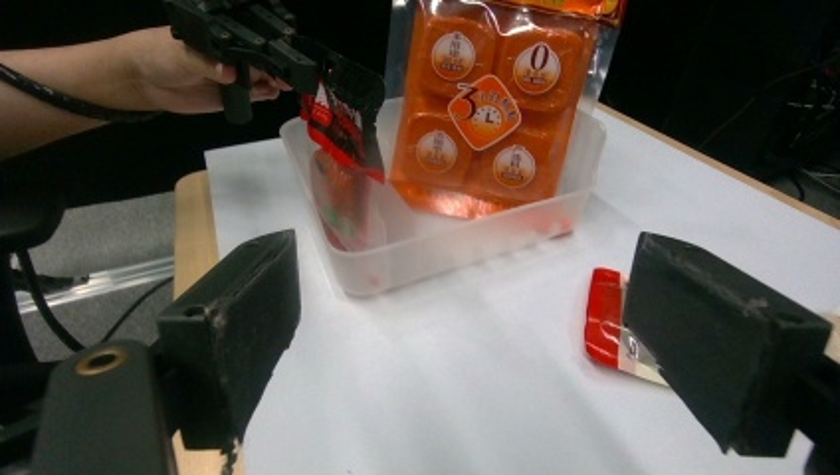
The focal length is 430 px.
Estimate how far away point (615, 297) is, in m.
0.294
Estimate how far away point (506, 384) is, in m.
0.263
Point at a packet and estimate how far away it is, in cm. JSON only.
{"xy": [498, 64], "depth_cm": 34.7}
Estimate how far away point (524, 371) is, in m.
0.270
